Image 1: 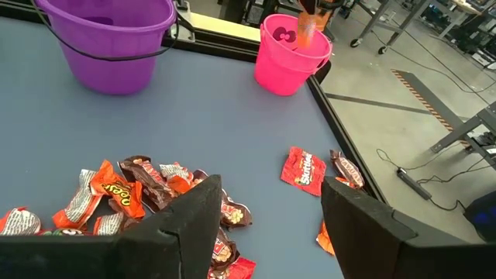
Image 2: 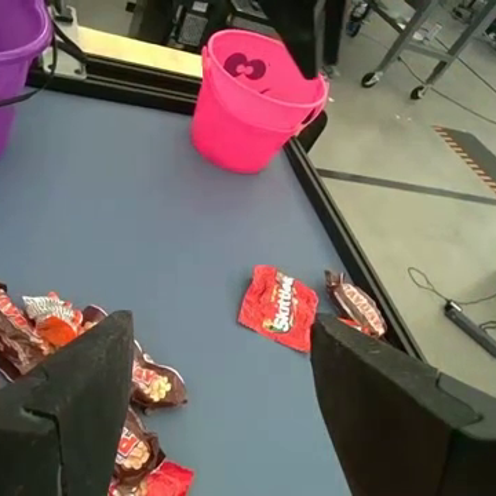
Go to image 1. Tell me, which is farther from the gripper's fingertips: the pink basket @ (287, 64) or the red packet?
The pink basket.

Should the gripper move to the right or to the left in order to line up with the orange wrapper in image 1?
Left.

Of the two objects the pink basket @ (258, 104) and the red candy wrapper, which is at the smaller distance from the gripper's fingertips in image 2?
The red candy wrapper.

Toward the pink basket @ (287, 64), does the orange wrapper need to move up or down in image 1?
Up.

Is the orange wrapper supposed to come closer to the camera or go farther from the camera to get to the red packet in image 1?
Farther.

